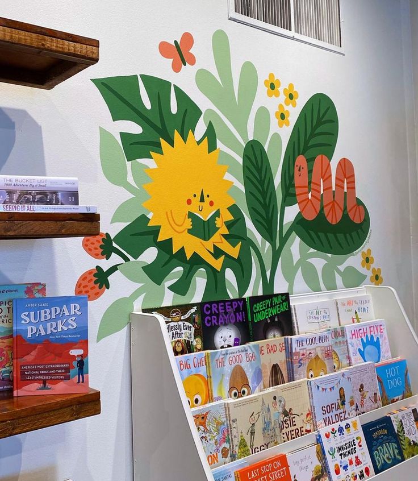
sensor-to-children's book at (50, 345) distance (m) ... 1.8
